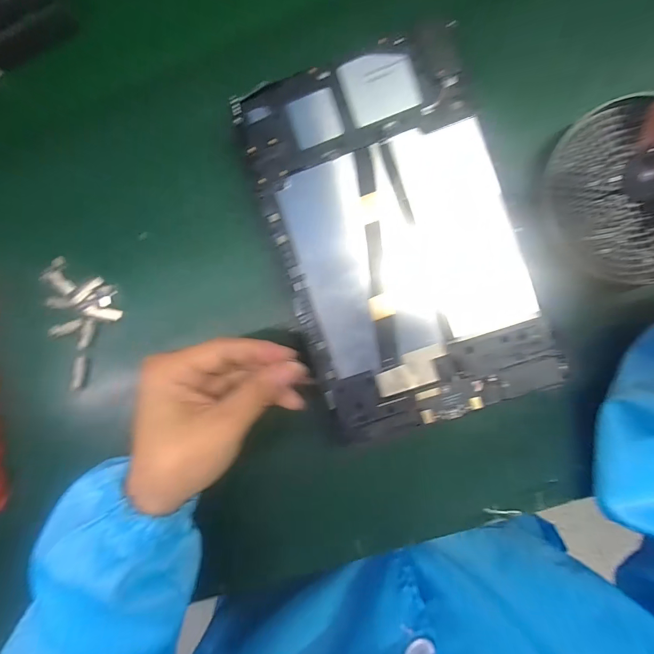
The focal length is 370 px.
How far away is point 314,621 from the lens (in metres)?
0.256

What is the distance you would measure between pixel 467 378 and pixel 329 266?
113 millimetres

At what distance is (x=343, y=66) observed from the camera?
0.777 ft

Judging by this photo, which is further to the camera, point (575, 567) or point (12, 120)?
point (12, 120)

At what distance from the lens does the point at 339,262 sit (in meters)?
0.242

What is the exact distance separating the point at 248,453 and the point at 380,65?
0.310 metres

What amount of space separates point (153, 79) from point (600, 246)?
1.124ft

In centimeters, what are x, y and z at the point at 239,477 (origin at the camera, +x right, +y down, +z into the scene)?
(-7.7, 13.2, 32.5)

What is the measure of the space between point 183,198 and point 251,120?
78 mm

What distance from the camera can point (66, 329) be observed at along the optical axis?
0.287 metres

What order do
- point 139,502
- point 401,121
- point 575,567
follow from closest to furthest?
point 139,502 < point 401,121 < point 575,567

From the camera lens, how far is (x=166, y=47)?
28.1 cm

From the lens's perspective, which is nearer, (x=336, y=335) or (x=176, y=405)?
(x=176, y=405)

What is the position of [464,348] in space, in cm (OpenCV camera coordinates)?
(8.7, 1.4, 23.6)

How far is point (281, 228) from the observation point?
0.245m

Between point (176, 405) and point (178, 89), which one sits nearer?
point (176, 405)

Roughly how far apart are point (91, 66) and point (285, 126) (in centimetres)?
17.3

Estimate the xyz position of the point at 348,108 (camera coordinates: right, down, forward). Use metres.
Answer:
(0.014, -0.139, 0.236)

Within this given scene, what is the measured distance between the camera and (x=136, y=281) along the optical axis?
286mm

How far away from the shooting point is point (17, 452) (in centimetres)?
30.6

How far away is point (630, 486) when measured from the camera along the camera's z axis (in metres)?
0.227

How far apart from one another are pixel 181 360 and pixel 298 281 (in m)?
0.088

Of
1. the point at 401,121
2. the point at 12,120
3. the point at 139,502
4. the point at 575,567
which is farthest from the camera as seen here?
the point at 12,120
